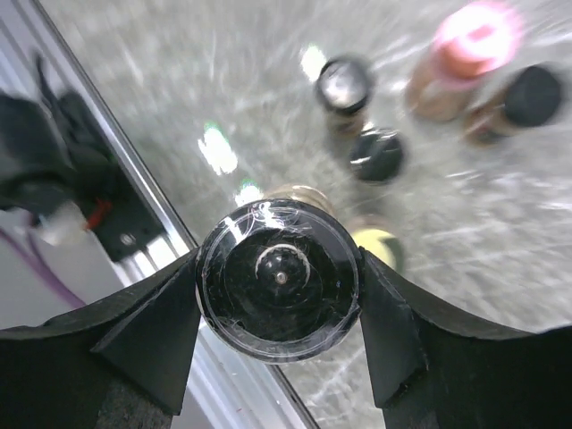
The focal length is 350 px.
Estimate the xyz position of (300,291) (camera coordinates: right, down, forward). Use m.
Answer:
(0.003, 0.029, 0.131)

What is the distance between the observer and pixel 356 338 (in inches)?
13.89

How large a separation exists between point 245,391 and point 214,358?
0.05m

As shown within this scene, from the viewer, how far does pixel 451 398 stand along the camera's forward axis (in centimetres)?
6.1

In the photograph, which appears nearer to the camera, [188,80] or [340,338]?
[340,338]

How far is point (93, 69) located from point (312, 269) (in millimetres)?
400

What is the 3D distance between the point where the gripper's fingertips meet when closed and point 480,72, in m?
0.19

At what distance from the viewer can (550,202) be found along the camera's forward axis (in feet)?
1.05

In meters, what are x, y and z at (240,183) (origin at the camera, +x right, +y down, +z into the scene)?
(-0.055, -0.031, 0.370)

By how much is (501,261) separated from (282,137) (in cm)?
24.3

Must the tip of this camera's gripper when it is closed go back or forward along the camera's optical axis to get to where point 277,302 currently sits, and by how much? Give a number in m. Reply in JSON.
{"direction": "back", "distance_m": 0.018}

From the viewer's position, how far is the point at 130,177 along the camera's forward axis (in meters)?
0.39

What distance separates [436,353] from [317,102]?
12.70 inches

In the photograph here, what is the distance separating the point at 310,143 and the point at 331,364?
0.23 m

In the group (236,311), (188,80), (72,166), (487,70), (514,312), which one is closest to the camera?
(236,311)

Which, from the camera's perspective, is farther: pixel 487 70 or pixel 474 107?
pixel 474 107

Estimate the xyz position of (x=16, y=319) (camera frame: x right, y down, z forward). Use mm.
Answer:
(-336, 130, 422)

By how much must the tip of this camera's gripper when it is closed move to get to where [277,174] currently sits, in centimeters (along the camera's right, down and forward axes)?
(-1.1, -5.8, 21.3)

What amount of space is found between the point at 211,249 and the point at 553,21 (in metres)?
0.38

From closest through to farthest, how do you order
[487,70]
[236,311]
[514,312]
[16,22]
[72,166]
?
[236,311] → [487,70] → [72,166] → [514,312] → [16,22]

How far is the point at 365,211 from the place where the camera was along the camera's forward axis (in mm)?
349

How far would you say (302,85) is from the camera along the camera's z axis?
0.36 metres

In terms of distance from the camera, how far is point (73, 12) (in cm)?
39.9

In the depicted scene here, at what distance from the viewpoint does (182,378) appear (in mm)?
116

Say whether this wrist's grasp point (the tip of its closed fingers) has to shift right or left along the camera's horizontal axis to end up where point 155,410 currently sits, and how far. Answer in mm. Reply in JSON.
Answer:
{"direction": "left", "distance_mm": 32}

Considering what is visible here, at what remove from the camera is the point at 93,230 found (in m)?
0.39
